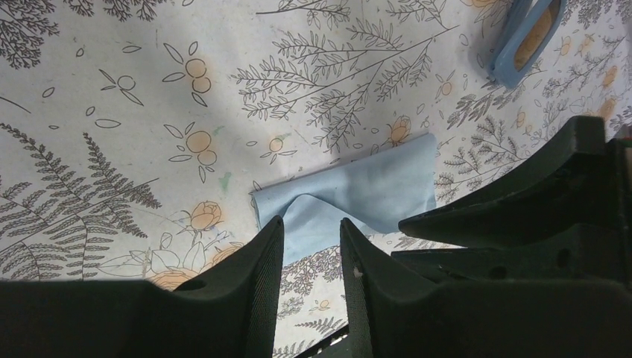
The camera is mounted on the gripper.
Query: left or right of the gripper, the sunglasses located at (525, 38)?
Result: Right, I think.
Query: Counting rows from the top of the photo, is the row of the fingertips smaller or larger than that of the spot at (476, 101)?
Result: The row number is larger for the fingertips.
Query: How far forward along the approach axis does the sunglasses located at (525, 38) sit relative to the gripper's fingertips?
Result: About 0.138 meters along the axis.
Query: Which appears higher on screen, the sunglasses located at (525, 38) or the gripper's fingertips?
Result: In the image, the sunglasses located at (525, 38) appears higher than the gripper's fingertips.
